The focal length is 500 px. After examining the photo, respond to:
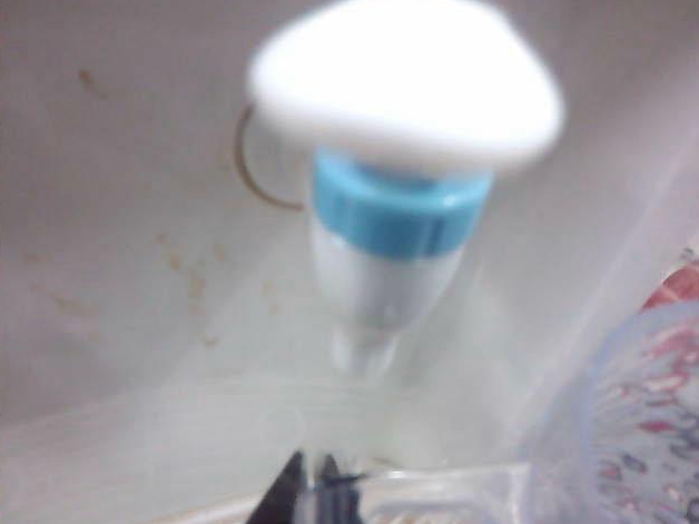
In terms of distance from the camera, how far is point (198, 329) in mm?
139

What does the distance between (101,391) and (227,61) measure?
100 mm

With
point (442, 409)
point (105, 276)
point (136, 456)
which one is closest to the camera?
point (105, 276)

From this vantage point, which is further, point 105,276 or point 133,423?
point 133,423

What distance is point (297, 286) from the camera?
0.460 feet

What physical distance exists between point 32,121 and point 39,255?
31mm

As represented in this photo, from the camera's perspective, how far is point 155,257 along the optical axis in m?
0.12

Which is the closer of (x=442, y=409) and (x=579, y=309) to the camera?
(x=579, y=309)

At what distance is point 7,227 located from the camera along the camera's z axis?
0.336 feet

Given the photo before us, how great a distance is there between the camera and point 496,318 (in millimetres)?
152

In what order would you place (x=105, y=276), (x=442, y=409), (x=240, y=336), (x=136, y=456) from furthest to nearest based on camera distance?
(x=442, y=409) > (x=136, y=456) > (x=240, y=336) > (x=105, y=276)

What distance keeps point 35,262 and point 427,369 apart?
0.13 meters

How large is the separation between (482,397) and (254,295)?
89 millimetres

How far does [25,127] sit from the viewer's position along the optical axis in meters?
0.09

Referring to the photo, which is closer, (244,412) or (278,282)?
(278,282)

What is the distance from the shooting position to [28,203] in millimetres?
101

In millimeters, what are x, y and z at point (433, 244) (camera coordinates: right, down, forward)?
(11, -2, 66)

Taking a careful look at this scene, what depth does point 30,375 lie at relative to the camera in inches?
5.17

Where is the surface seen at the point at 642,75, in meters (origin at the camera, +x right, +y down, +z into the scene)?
(0.056, -0.036, 0.097)

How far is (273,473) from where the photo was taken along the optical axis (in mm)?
209

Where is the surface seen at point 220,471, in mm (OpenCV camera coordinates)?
(-49, 80, 194)

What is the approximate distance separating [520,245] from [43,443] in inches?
5.86

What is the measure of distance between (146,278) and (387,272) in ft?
0.25
